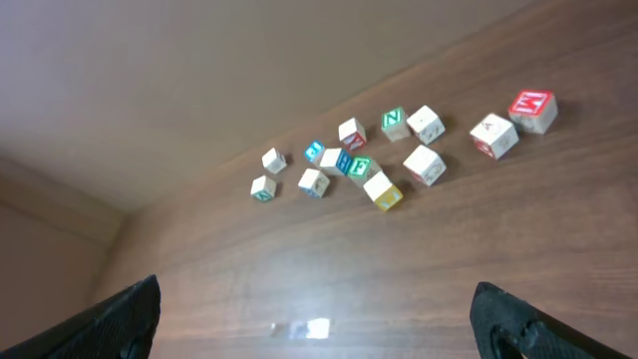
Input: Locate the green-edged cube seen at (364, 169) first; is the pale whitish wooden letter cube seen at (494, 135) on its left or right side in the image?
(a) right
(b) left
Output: (a)
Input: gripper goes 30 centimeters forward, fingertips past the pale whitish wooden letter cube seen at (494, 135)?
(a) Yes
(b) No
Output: (a)
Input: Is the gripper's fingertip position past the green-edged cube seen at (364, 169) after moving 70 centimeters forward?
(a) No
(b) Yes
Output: (b)
